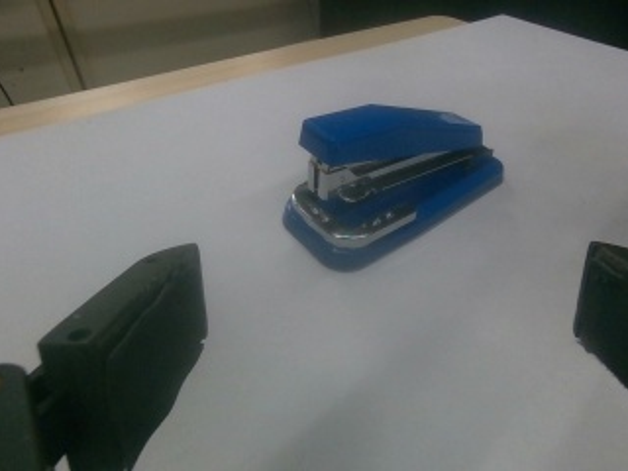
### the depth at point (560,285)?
7.6 inches

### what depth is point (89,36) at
49.5 inches

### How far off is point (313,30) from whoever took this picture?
66.4 inches

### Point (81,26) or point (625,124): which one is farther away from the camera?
point (81,26)

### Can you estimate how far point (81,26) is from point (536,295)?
56.1 inches

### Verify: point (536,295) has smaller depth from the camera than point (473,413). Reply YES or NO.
NO

